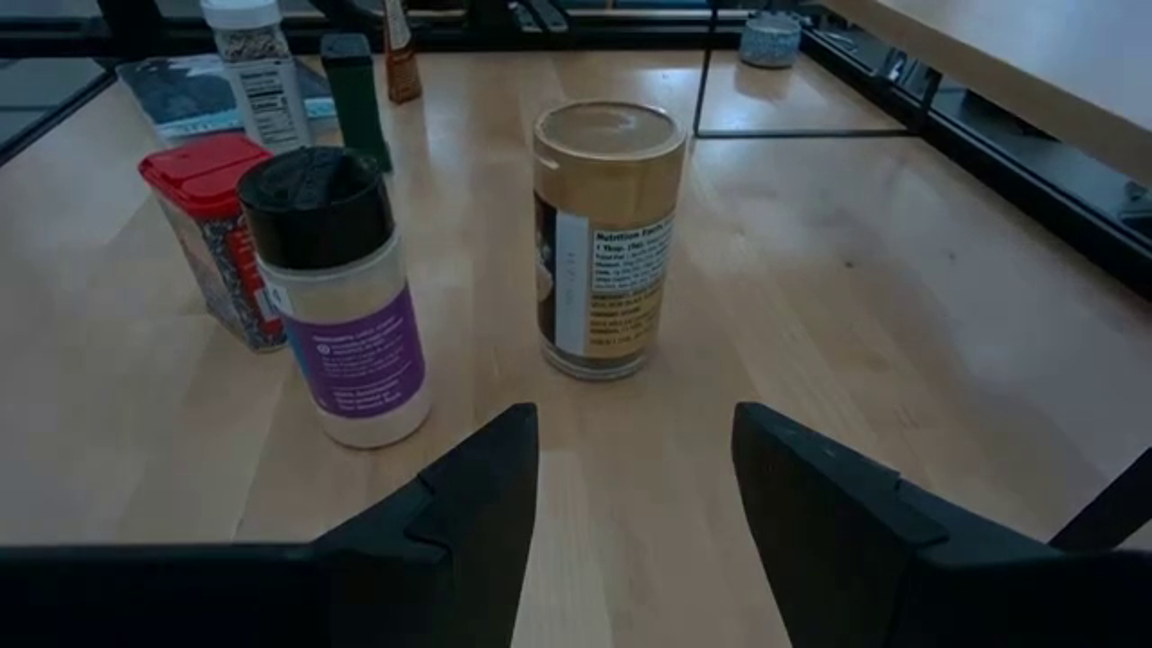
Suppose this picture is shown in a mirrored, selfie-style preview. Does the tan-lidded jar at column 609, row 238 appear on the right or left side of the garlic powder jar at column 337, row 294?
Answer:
Left
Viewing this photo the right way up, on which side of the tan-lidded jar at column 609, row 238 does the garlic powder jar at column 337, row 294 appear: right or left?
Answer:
Left
